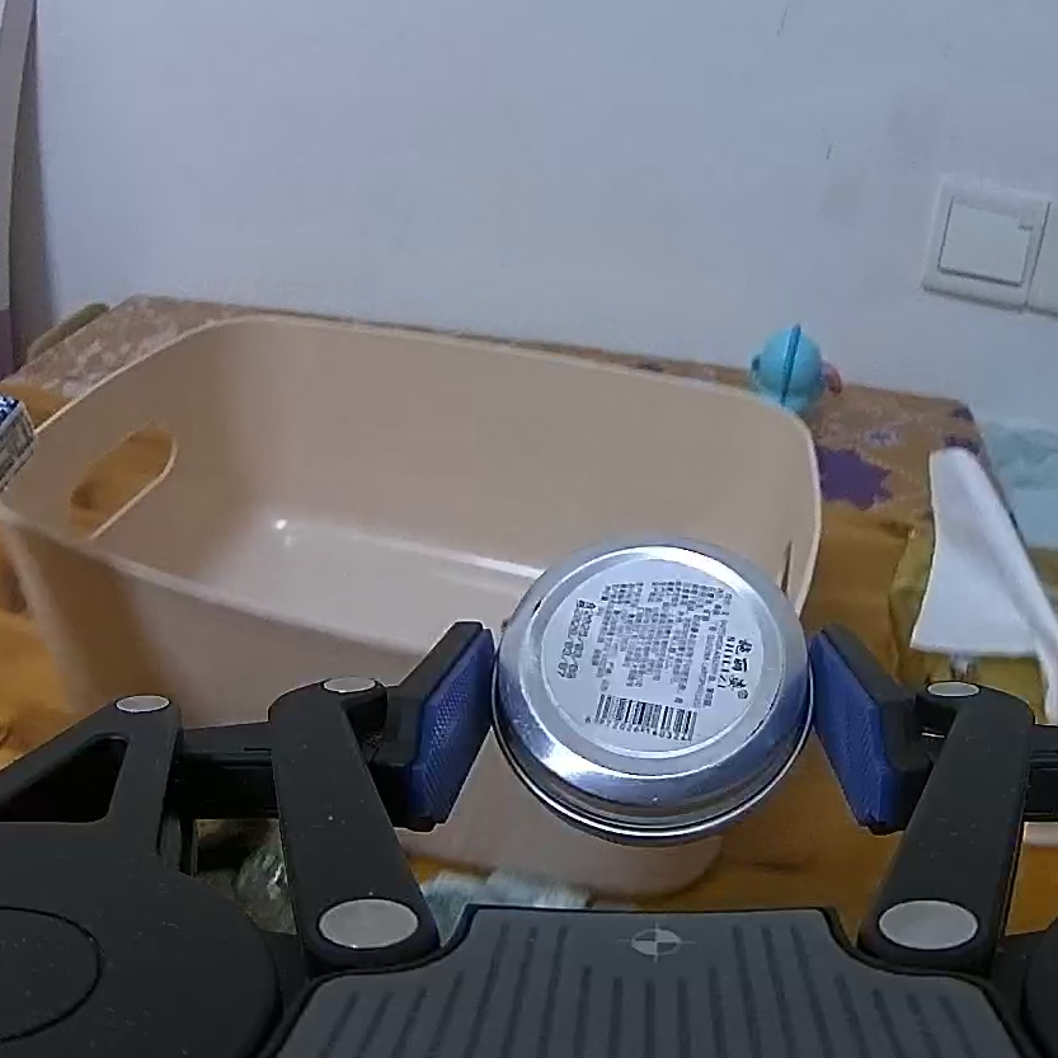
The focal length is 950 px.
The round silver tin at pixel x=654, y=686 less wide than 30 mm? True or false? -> false
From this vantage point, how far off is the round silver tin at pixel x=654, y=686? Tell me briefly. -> Looking through the camera, the round silver tin at pixel x=654, y=686 is about 5.0 in away.
